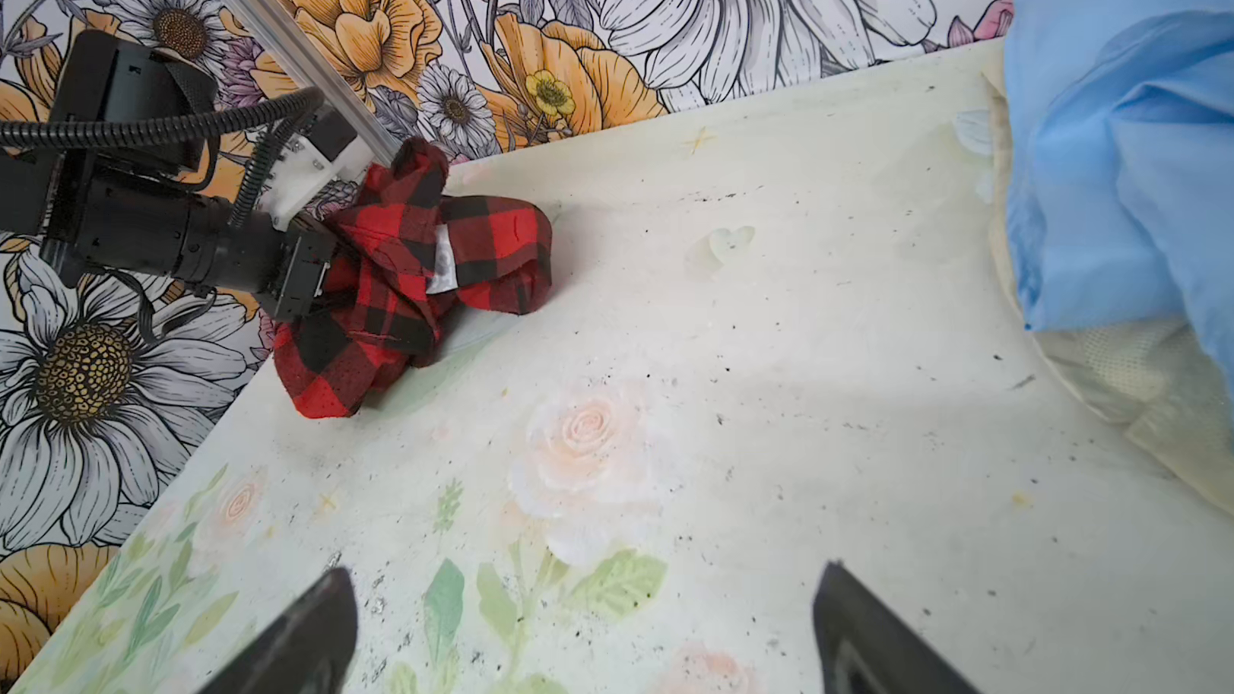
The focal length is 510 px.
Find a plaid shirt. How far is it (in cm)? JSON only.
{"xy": [366, 331], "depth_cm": 41.0}
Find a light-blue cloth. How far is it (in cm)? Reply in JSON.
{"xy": [1168, 37], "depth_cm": 19.1}
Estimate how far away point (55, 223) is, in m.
0.294
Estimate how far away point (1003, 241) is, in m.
0.257
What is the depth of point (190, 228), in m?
0.329
